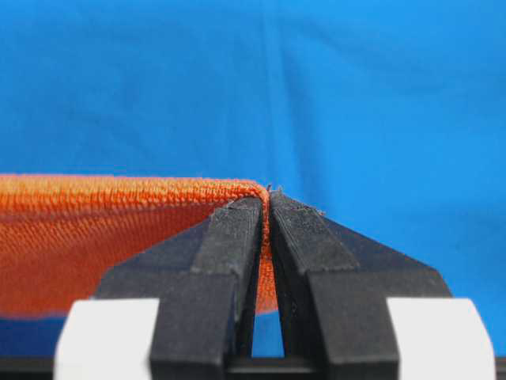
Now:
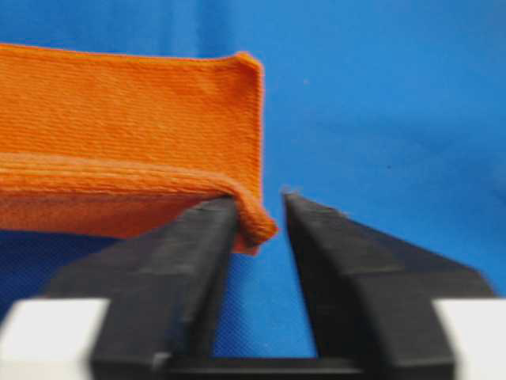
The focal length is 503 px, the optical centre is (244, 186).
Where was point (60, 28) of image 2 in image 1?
[190, 154]
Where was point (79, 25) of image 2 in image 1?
[203, 149]
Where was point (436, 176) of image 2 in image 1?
[495, 242]
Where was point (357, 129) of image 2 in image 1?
[425, 209]
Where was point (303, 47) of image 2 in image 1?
[375, 145]
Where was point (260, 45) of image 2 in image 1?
[341, 148]
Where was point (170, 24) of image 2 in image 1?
[270, 140]
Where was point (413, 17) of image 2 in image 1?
[464, 106]
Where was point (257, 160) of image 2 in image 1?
hidden
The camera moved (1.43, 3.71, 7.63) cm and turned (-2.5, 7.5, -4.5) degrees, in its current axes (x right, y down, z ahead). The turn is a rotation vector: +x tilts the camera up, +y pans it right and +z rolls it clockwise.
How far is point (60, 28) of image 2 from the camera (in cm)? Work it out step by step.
In image 1: (190, 154)
Lens distortion: small
Without the rotation = (190, 154) rotated by (2.5, -7.5, 4.5) degrees = (125, 124)
Parallax in y = 124 - 28 = 96 px
Pixels from centre = 124 - 186 = -62 px
Depth = (focal length * move down - pixels from centre * move ahead) / parallax = (503 * 3.71 - (-62) * 7.63) / 96 = (1866.13 - (-473.06)) / 96 = 2339.19 / 96 = 24.4 cm
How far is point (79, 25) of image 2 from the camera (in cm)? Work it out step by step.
In image 1: (203, 149)
Lens distortion: small
Without the rotation = (203, 149) rotated by (2.5, -7.5, 4.5) degrees = (139, 120)
Parallax in y = 120 - 25 = 95 px
Pixels from centre = 120 - 186 = -66 px
Depth = (focal length * move down - pixels from centre * move ahead) / parallax = (503 * 3.71 - (-66) * 7.63) / 95 = (1866.13 - (-503.58)) / 95 = 2369.71 / 95 = 24.9 cm
